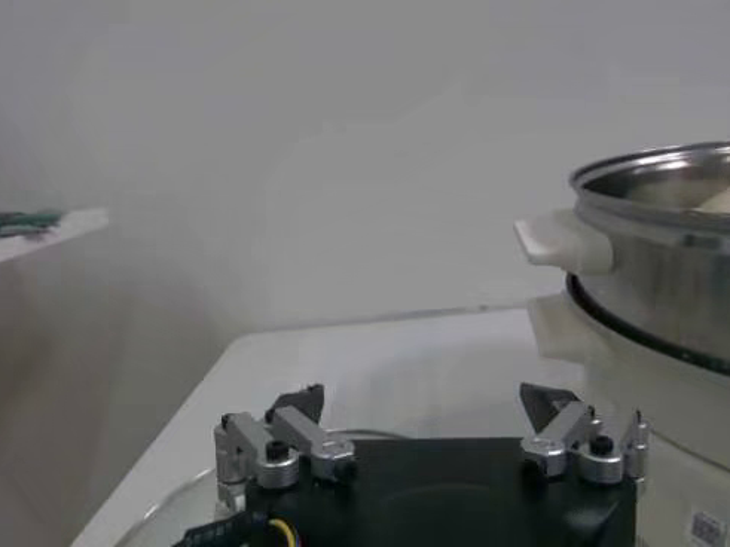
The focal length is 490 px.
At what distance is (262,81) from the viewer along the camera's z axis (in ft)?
1.989

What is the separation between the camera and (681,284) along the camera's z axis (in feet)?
0.698

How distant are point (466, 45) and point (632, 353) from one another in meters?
0.443

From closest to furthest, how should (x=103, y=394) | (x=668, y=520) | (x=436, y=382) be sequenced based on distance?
(x=668, y=520) < (x=436, y=382) < (x=103, y=394)

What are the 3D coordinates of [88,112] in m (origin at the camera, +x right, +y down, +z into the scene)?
(-0.350, -0.205, 0.643)

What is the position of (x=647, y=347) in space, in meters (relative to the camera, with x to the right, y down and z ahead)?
(0.141, 0.037, 0.233)

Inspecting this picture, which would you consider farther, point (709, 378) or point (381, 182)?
point (381, 182)

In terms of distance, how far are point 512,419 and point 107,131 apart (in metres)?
0.600

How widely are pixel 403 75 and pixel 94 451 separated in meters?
0.763

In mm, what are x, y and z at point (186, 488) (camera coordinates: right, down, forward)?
(-150, 182, 421)

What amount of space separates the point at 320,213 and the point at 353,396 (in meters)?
0.254

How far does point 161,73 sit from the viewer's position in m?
0.616

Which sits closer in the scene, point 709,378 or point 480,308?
point 709,378

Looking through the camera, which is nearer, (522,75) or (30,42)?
(522,75)

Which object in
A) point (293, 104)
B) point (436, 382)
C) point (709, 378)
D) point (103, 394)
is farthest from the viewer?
point (103, 394)

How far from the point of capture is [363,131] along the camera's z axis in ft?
2.012

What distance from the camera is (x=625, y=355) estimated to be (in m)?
0.256

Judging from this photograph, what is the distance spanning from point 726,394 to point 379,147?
1.589ft

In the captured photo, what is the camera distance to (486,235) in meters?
0.641

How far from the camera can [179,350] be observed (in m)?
0.747

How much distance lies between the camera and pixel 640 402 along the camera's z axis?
25.7 centimetres

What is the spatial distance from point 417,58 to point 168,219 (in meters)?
0.387

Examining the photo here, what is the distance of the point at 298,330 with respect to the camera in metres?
0.697
